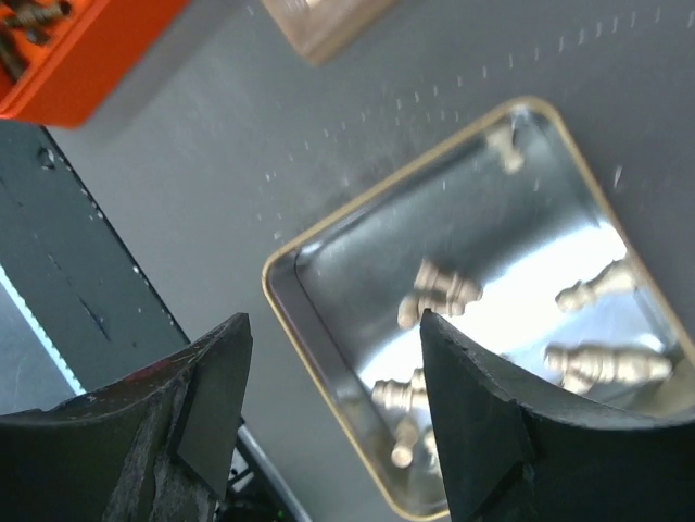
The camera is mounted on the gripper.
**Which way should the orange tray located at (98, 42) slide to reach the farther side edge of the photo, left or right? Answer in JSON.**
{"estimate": "right"}

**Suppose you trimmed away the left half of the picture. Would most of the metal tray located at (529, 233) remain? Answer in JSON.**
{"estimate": "yes"}

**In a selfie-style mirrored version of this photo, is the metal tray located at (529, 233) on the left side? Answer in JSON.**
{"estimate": "yes"}

